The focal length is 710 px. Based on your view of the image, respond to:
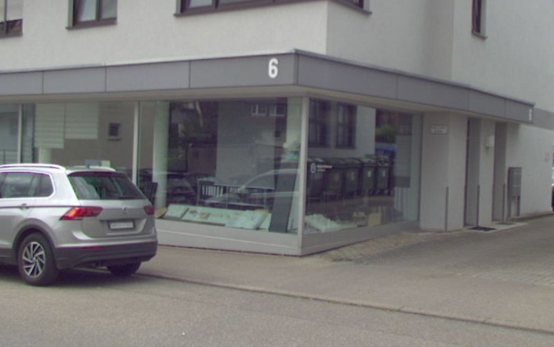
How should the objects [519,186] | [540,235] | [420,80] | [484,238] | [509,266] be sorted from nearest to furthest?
1. [509,266]
2. [420,80]
3. [484,238]
4. [540,235]
5. [519,186]

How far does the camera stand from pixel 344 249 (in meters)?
13.4

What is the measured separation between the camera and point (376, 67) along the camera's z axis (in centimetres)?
1304

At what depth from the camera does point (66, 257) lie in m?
9.15

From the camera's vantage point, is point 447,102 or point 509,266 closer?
point 509,266

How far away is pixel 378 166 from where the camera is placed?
2058 cm

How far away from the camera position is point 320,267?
11239 mm

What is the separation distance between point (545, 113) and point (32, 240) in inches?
680

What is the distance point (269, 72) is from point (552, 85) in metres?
14.1

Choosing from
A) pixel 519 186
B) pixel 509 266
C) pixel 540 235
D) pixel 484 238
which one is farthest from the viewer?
pixel 519 186

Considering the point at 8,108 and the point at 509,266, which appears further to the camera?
the point at 8,108

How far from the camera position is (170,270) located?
35.8 feet

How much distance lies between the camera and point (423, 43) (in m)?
15.9

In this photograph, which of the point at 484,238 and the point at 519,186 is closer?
the point at 484,238

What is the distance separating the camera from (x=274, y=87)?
11868mm

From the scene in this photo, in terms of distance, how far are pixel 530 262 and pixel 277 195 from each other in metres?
4.46

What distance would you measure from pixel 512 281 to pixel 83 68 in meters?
9.02

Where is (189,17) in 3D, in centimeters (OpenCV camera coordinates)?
(-179, -308, 1438)

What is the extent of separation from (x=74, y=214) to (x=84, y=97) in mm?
6709

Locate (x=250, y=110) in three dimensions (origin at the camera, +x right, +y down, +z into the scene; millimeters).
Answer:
(-499, -1160, 13461)

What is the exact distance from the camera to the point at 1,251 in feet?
32.3

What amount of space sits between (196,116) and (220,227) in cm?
1098

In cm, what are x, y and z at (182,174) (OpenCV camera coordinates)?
(-250, 2, 1863)
